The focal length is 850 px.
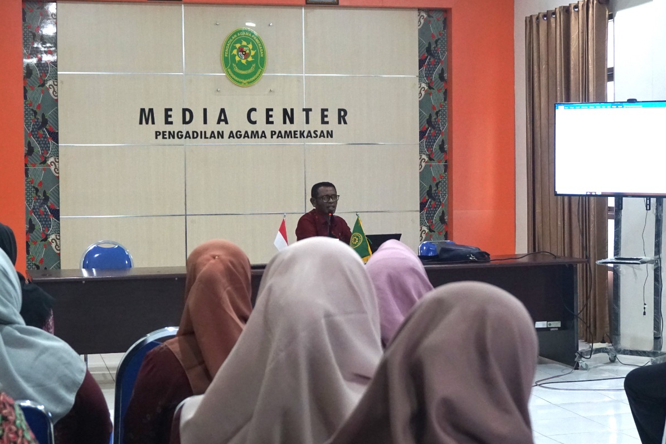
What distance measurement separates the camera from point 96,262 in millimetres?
5752

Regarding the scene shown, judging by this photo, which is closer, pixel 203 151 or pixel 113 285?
pixel 113 285

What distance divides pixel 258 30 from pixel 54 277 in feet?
11.0

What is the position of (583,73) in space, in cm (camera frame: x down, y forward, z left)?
(-117, 666, -198)

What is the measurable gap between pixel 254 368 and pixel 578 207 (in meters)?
5.67

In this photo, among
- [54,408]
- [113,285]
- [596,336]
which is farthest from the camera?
[596,336]

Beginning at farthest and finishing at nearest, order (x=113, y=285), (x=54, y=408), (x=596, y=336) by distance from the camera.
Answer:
(x=596, y=336), (x=113, y=285), (x=54, y=408)

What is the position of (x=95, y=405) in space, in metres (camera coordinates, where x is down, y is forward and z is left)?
(0.51, 2.42, 0.66)

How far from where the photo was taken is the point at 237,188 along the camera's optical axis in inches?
298

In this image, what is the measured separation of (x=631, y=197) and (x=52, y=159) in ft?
15.3

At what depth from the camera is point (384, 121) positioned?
7.78 meters

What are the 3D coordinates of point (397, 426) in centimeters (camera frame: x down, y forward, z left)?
(27, 113, -8)

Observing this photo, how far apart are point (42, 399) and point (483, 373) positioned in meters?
1.53

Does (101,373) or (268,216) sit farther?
(268,216)

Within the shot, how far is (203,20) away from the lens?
7.42 m

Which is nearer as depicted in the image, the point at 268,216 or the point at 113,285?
the point at 113,285

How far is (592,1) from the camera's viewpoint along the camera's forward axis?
6583 millimetres

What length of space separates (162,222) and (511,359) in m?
6.51

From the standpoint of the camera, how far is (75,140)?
729 cm

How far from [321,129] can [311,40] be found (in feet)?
2.61

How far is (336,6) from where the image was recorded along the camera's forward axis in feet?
24.9

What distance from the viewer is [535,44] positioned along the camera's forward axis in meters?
7.36

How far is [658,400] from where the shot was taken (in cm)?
336
